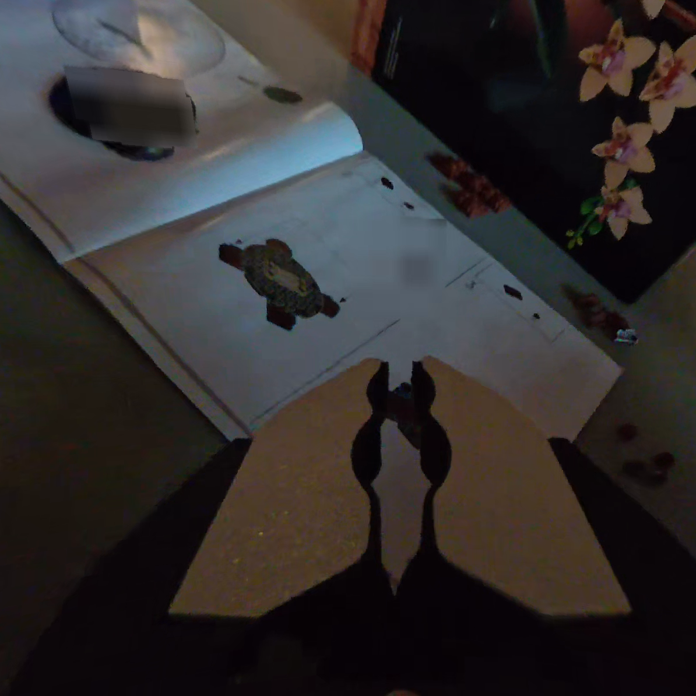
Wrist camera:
Input: Checking: how far is the surface at (484, 543) from my camera right now? Give it in cm. No need to be exact. Leave out the unit.
Output: 7
Input: Quick one: the surface at (414, 641) nearer the lens than the surface at (361, 193)?
Output: Yes.
Input: What is the distance between the camera and the surface at (383, 621)? Give it in cm. No need to be exact. Leave out the unit.
Output: 14
Input: What's the z-distance of the surface at (81, 474) from the camera? Give it in cm. No need to be exact. Leave out the unit.
Output: 16
Input: Along the viewing direction, how far away is the surface at (96, 535)? Give it in cm. No need to be exact. Leave out the unit.
Output: 15
